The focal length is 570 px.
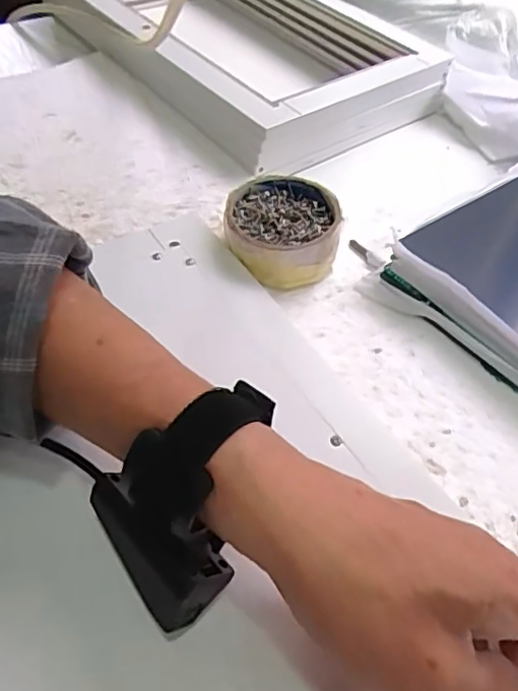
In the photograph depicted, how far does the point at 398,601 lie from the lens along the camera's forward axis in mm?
198

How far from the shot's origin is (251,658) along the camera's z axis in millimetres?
259

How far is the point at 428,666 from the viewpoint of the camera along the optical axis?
19.4 centimetres

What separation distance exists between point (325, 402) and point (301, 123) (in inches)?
10.96

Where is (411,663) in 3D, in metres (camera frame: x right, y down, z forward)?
(0.050, 0.104, 0.196)

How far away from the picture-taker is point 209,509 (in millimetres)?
220

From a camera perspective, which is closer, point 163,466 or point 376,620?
point 376,620

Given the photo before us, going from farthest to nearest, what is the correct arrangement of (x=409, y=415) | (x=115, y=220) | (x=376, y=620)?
(x=115, y=220) > (x=409, y=415) > (x=376, y=620)

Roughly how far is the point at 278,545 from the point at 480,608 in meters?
0.07

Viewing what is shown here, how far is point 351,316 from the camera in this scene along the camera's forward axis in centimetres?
40.7

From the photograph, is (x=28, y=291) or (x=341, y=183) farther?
(x=341, y=183)

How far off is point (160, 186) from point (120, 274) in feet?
0.37

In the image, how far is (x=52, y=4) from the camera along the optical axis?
25.58 inches

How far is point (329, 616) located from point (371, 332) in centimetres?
22.1

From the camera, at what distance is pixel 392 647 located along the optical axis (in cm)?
19.7

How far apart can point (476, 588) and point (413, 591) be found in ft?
0.07

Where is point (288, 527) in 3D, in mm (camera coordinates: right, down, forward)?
(11, 63, 207)

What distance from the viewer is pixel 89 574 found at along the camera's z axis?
283mm

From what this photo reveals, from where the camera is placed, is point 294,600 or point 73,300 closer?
point 294,600

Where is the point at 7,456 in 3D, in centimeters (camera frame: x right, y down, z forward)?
(-13.0, 5.7, 31.3)

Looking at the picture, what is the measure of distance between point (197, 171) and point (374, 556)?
38.1 centimetres

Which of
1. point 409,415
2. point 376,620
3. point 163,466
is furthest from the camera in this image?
point 409,415

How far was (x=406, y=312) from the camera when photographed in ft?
1.34
